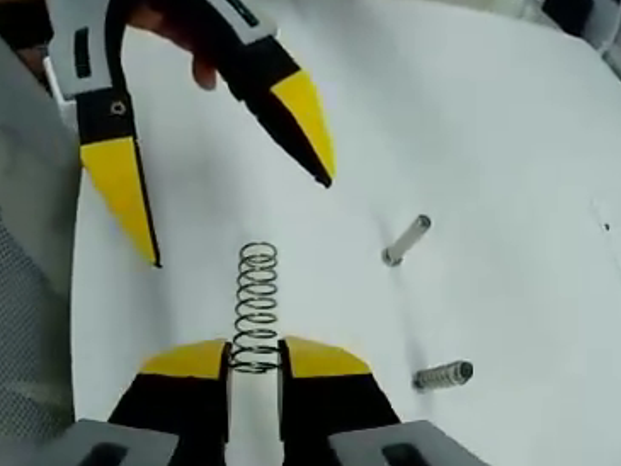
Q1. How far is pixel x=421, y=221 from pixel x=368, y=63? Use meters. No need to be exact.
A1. 0.26

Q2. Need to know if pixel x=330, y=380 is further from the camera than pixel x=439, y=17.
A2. no

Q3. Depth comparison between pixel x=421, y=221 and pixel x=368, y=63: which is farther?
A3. pixel x=368, y=63

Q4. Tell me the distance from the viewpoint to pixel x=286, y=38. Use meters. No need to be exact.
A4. 0.41

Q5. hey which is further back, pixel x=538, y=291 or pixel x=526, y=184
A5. pixel x=526, y=184

